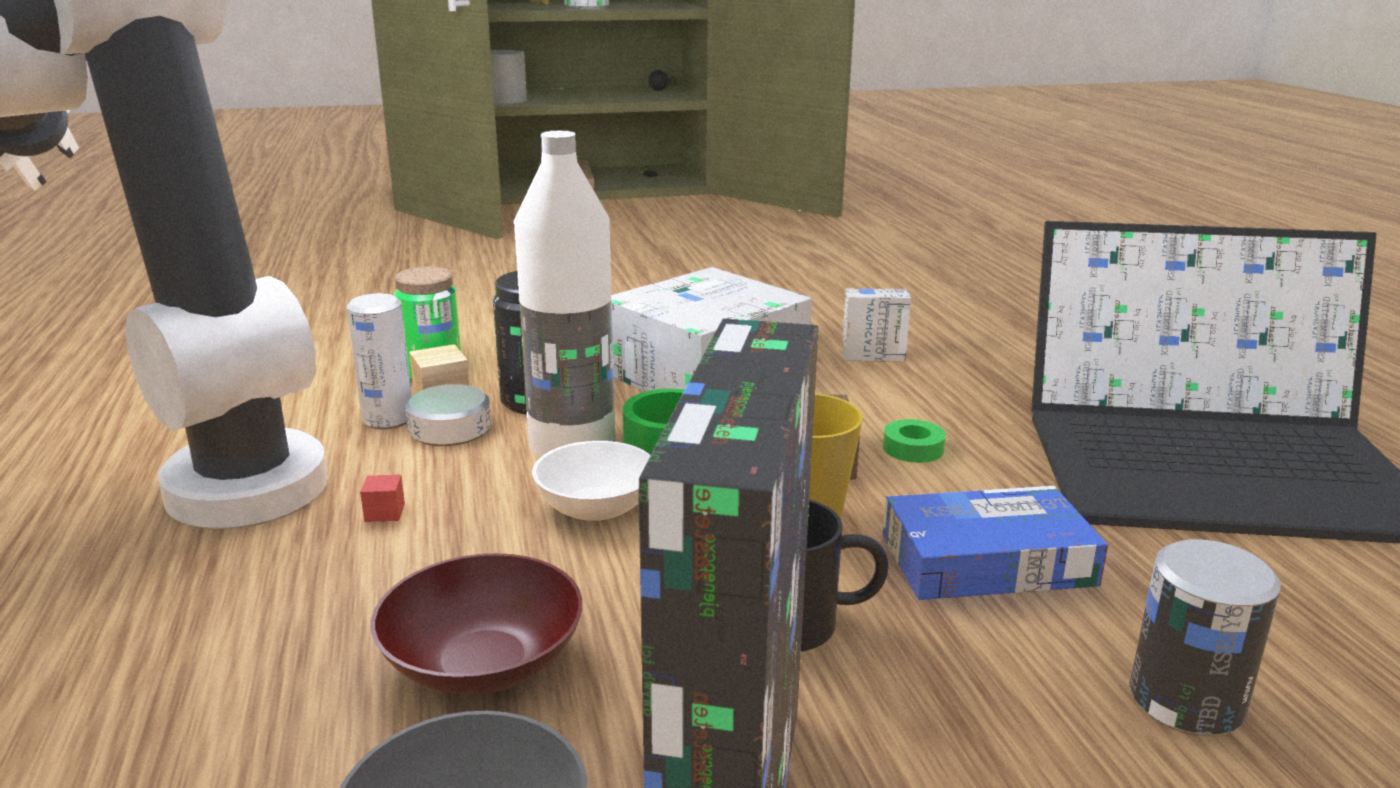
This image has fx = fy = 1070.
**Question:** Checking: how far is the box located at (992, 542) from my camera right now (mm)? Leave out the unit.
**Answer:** 847

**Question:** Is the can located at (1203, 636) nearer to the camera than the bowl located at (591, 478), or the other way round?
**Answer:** can

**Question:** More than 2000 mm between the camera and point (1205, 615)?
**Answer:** No

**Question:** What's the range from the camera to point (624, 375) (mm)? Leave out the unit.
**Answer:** 1230

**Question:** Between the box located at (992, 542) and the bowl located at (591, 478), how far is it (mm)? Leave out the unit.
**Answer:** 370

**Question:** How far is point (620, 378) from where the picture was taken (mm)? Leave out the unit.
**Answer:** 1238

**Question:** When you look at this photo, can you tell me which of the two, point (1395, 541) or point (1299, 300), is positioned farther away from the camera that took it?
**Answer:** point (1299, 300)

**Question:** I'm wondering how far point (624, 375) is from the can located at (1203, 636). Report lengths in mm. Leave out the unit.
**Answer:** 710

